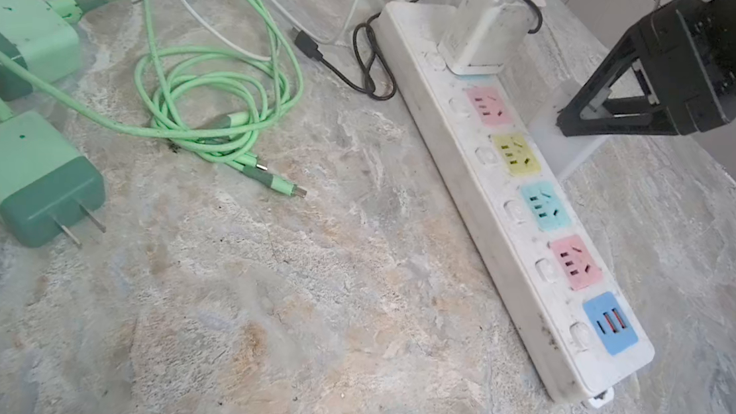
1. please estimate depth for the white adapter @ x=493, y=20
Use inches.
12.2 in
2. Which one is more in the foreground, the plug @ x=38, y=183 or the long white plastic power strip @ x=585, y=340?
the plug
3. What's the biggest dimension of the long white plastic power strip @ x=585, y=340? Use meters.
0.307 m
